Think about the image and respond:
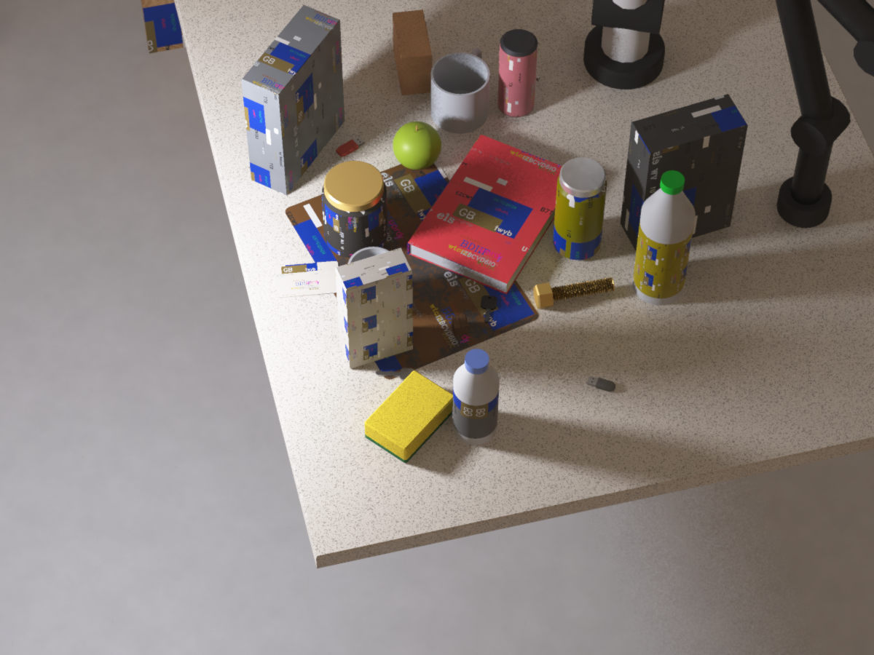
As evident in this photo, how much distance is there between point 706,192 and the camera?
2977 mm

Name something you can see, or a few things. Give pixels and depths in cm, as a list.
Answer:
- bolt (569, 291): 296.8 cm

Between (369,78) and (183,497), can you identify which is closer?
(369,78)

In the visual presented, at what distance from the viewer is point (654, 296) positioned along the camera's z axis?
116.86 inches

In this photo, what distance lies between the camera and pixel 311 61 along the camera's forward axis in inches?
117.26

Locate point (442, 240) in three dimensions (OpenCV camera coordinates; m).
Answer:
(0.007, -0.118, 3.015)

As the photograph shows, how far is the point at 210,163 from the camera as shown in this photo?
4.140 m

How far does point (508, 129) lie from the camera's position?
3.168m

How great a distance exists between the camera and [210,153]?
4155 mm

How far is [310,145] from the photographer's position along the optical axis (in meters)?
3.097

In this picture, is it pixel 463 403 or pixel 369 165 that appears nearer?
pixel 463 403

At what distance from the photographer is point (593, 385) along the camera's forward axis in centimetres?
289.8

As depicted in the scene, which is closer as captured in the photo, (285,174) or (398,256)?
(398,256)

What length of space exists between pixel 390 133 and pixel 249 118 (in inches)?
9.73

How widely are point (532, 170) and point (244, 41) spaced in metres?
0.498

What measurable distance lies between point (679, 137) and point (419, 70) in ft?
1.519

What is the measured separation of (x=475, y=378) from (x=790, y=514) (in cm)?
111.1

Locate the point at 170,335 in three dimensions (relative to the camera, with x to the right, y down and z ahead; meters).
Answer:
(-0.469, 0.013, 3.904)
